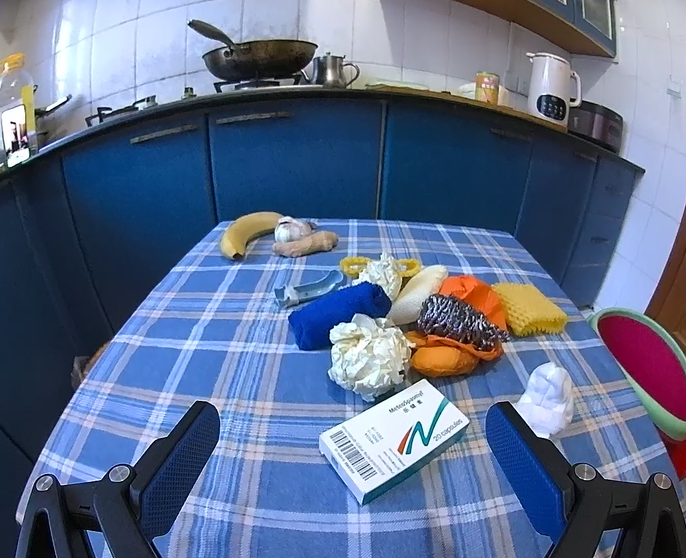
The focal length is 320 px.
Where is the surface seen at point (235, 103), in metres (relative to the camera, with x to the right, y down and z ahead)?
(-0.223, -0.367, 0.562)

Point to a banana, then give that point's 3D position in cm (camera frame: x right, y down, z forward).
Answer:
(244,231), at (-14.7, -7.3, 45.5)

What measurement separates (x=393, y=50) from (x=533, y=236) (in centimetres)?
86.1

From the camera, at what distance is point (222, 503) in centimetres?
14.7

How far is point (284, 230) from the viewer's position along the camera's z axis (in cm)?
44.9

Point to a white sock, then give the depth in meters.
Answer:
(548, 398), 0.170 meters

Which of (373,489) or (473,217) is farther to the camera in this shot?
(473,217)

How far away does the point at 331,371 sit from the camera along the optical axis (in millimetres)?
216

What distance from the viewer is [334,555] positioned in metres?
0.124

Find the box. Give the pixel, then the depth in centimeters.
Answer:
(393, 439), 17.5 centimeters

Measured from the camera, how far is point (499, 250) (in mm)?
476

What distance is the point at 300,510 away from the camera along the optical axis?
148 mm

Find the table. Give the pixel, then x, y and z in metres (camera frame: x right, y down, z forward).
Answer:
[219,331], at (-0.122, 0.049, 0.293)

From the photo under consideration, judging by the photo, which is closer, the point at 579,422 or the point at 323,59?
the point at 579,422

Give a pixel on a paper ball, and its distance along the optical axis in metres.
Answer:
(368, 354), 0.205 metres

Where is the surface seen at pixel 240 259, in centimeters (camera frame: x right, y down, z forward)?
(-14.3, -2.9, 42.8)

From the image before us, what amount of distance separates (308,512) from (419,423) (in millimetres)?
91

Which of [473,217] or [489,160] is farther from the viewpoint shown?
[473,217]

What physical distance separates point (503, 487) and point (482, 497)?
0.018 m

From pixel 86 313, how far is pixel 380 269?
0.839m

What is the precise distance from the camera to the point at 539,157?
77.7cm

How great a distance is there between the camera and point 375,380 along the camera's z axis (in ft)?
0.653
